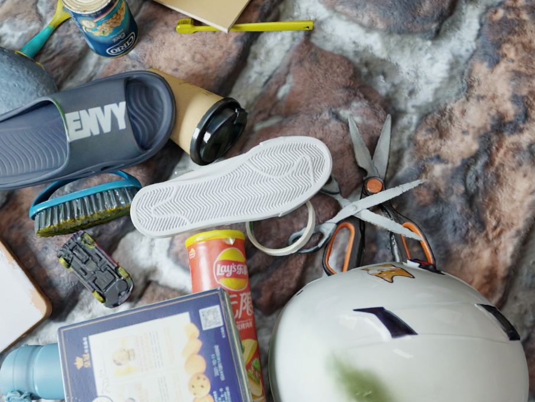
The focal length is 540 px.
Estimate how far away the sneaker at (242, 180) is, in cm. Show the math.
Edges: (136, 228), (330, 153)
Real span across the view ~ 25.1 cm
Span in the image = sqrt((330 - 136)**2 + (228 - 153)**2) = 208 px
Distance from the camera = focal length * real span / span in the image = 540 * 25.1 / 208 = 65.2 cm
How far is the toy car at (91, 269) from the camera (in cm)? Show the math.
Edges: (66, 241), (126, 300)
Real span across the view ~ 10.3 cm
Span in the image = sqrt((126 - 66)**2 + (300 - 241)**2) = 84 px
Distance from the camera = focal length * real span / span in the image = 540 * 10.3 / 84 = 66.2 cm
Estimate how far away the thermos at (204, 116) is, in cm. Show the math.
Edges: (148, 70), (240, 105)
Real span across the view ~ 12.5 cm
Span in the image = sqrt((240 - 148)**2 + (105 - 70)**2) = 98 px
Distance from the camera = focal length * real span / span in the image = 540 * 12.5 / 98 = 68.9 cm
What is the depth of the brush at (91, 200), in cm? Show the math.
Edges: (30, 207), (141, 188)
Real span across the view ~ 14.1 cm
Span in the image = sqrt((141 - 30)**2 + (207 - 188)**2) = 113 px
Distance from the camera = focal length * real span / span in the image = 540 * 14.1 / 113 = 67.4 cm
